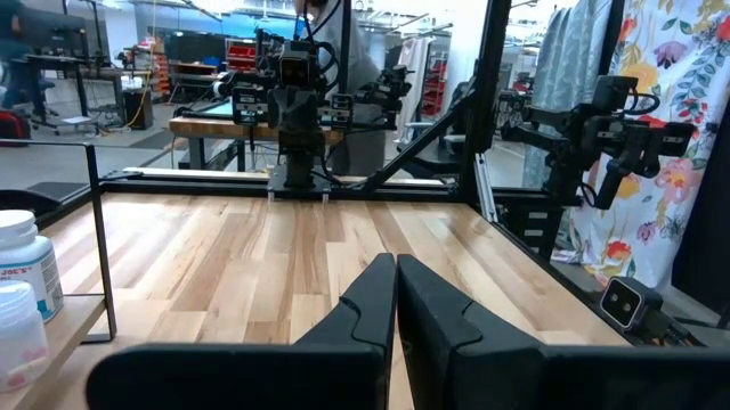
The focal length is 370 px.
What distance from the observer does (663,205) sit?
89.05 inches

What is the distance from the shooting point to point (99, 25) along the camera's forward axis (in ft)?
13.911

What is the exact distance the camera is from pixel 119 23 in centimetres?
428.5

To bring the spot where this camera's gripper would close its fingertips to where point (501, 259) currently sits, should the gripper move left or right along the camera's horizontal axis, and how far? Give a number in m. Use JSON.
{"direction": "right", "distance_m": 0.200}

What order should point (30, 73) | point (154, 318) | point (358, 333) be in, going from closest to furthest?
point (358, 333) → point (154, 318) → point (30, 73)

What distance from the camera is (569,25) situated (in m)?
2.317

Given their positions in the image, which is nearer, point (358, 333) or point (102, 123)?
point (358, 333)

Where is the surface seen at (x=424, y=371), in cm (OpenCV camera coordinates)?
(1.2, 3.3, 7.5)

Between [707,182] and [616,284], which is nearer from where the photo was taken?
[616,284]

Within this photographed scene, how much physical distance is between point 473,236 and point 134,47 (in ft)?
16.948

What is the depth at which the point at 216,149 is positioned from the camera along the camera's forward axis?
2.017m

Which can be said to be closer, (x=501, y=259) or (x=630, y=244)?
(x=501, y=259)

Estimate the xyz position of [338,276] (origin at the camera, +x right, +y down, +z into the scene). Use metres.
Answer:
(-0.039, 0.090, 0.490)

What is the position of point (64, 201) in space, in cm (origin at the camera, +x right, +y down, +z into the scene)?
(-49.0, -1.1, 59.2)

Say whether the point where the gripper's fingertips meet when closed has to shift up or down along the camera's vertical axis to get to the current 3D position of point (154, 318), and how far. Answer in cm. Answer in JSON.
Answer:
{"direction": "down", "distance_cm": 9.5}

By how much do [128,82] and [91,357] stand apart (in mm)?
5281

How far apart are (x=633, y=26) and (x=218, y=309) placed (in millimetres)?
2893

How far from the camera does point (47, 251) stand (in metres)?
0.291

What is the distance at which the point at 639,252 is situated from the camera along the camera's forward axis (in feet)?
7.951

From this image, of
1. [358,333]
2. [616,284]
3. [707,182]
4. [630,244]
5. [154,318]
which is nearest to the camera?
[358,333]

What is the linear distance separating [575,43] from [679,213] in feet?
3.959

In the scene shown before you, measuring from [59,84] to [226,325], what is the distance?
17.744 feet

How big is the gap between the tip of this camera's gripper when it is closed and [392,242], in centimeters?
50.0

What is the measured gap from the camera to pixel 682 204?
2.137 meters

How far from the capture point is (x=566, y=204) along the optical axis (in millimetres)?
869

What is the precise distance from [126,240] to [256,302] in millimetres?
254

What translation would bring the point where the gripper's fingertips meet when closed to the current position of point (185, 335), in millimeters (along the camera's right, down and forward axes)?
(-188, 106, 250)
